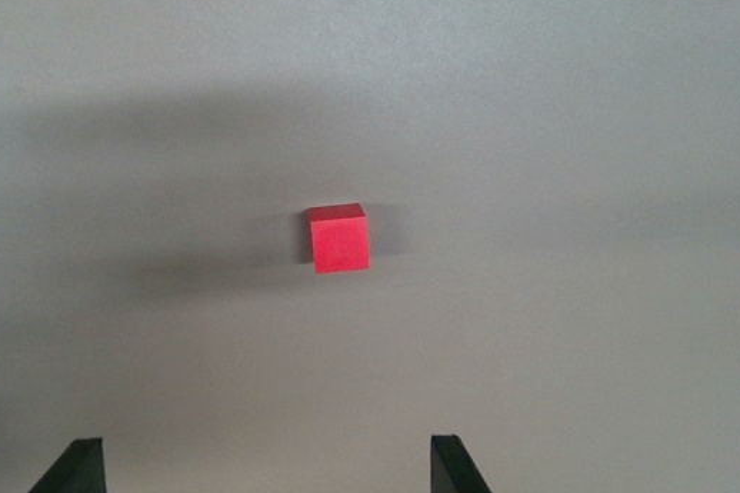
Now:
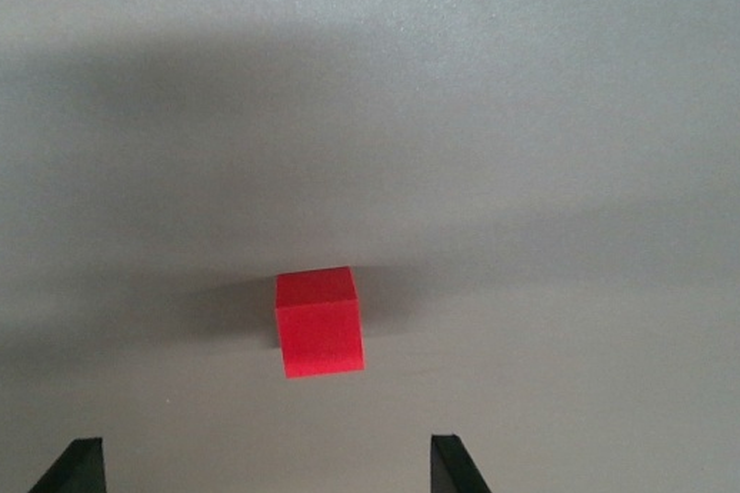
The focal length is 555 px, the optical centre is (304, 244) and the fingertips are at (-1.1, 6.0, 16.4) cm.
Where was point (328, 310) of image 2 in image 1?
[345, 224]
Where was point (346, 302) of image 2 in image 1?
[358, 218]
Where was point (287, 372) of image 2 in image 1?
[316, 268]
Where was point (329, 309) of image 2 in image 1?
[346, 223]
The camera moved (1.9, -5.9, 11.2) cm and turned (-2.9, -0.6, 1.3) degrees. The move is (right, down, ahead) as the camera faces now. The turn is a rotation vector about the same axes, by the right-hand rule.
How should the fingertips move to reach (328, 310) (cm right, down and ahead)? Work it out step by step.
Match in image 1: (345, 224)
Lens distortion: small
With the camera's turn undone = (345, 224) rotated by (2.9, 0.6, -1.3) degrees = (350, 195)
Disparity in y = 195 - 310 = -115 px
Pixels from centre = 195 - 244 = -49 px
Depth = (focal length * move down - pixels from centre * move ahead) / disparity = (555 * (-5.9) - (-49) * 11.2) / (-115) = (-3274.5 - (-548.8)) / (-115) = -2725.7 / (-115) = 23.7 cm
Right of the camera = (x - centre x) * depth / focal length = (328 - 304) * 23.7 / 555 = 1.0 cm
Down from the camera = (y - centre y) * depth / focal length = (310 - 244) * 23.7 / 555 = 2.8 cm
From the fingertips = (right, down, depth) - fingertips = (1.0, 2.8, 23.7) - (-1.1, 6.0, 16.4) = (2.1, -3.2, 7.3) cm
Is that point where the fingertips would close? no
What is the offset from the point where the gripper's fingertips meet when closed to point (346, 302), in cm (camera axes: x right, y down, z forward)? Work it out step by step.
Match in image 1: (358, 218)
Lens distortion: small
With the camera's turn undone = (358, 218) rotated by (2.9, 0.6, -1.3) degrees = (363, 188)
Disparity in y = 188 - 302 = -114 px
Pixels from centre = 188 - 244 = -56 px
Depth = (focal length * move down - pixels from centre * move ahead) / disparity = (555 * (-5.9) - (-56) * 11.2) / (-114) = (-3274.5 - (-627.2)) / (-114) = -2647.3 / (-114) = 23.2 cm
Right of the camera = (x - centre x) * depth / focal length = (346 - 304) * 23.2 / 555 = 1.8 cm
Down from the camera = (y - centre y) * depth / focal length = (302 - 244) * 23.2 / 555 = 2.4 cm
From the fingertips = (right, down, depth) - fingertips = (1.8, 2.4, 23.2) - (-1.1, 6.0, 16.4) = (2.9, -3.6, 6.8) cm
Is that point where the fingertips would close? no
